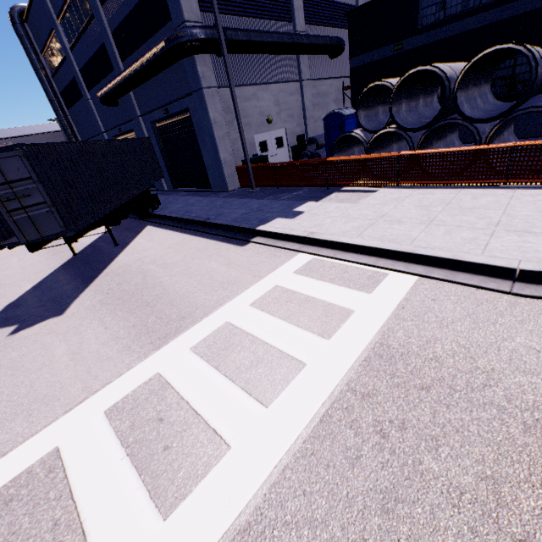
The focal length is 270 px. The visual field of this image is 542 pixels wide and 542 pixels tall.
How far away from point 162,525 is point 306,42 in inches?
819

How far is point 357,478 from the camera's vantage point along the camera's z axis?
8.38ft

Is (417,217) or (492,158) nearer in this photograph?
(417,217)

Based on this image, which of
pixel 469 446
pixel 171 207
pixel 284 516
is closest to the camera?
pixel 284 516

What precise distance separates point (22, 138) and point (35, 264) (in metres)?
47.9

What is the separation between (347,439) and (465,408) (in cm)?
132

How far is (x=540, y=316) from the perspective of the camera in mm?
3822

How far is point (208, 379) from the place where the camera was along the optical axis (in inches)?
155

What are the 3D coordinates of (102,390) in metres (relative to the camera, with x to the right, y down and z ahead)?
(-2.57, 1.83, 4.14)

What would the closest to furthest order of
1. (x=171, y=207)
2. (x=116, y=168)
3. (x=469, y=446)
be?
(x=469, y=446) → (x=116, y=168) → (x=171, y=207)

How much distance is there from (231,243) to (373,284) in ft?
15.8

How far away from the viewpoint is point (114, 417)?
367cm

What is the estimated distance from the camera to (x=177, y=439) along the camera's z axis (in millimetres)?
3227

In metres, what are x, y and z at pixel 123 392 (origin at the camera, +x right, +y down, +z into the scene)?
(-2.20, 1.81, 4.04)

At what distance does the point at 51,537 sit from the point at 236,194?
546 inches

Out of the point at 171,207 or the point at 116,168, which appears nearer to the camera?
the point at 116,168

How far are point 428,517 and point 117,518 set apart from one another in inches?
112

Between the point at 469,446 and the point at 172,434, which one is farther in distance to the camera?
the point at 172,434

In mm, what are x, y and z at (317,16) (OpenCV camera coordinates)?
(3063, -16888, 17984)

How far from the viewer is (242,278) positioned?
6469 millimetres

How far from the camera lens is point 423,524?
86.7 inches

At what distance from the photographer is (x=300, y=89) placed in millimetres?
18234

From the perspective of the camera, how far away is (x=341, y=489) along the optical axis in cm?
250
